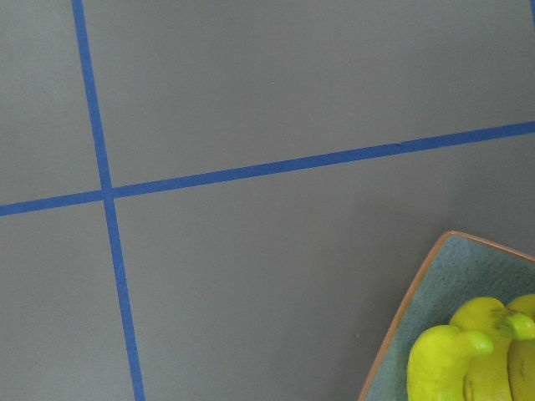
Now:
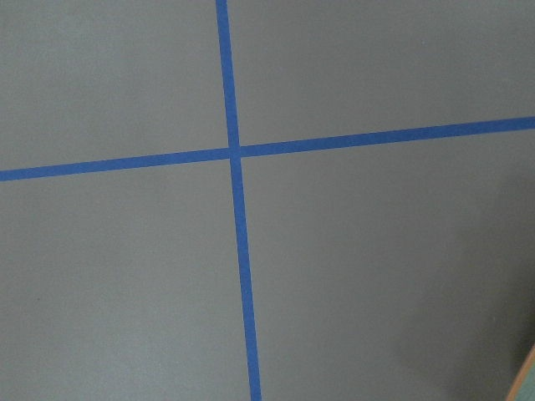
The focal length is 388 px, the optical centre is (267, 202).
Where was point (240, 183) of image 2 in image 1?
[114, 223]
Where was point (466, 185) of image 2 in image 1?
[322, 212]
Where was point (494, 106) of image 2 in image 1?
[340, 139]
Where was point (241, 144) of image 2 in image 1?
[113, 186]
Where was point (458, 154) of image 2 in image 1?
[312, 185]
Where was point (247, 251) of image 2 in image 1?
[125, 288]
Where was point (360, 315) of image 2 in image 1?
[236, 341]
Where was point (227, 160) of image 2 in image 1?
[101, 202]
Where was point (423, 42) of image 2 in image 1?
[272, 83]
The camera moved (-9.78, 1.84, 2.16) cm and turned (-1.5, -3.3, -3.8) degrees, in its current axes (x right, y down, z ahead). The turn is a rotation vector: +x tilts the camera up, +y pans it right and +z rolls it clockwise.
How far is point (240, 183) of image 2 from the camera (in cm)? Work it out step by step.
In image 1: (114, 223)
Lens distortion: small
With the camera's turn undone = (114, 223) rotated by (1.5, 3.3, 3.8) degrees = (139, 203)
Shift in x = 139 - 240 = -101 px
Pixels from centre = 139 - 267 = -128 px
Depth = (focal length * move right - pixels from centre * move ahead) / shift = (388 * (-9.78) - (-128) * 2.16) / (-101) = (-3794.64 - (-276.48)) / (-101) = -3518.16 / (-101) = 34.8 cm
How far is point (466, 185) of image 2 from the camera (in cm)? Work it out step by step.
In image 1: (322, 212)
Lens distortion: small
With the camera's turn undone = (322, 212) rotated by (1.5, 3.3, 3.8) degrees = (345, 206)
Shift in x = 345 - 466 = -121 px
Pixels from centre = 345 - 267 = 78 px
Depth = (focal length * move right - pixels from centre * move ahead) / shift = (388 * (-9.78) - 78 * 2.16) / (-121) = (-3794.64 - 168.48) / (-121) = -3963.12 / (-121) = 32.8 cm
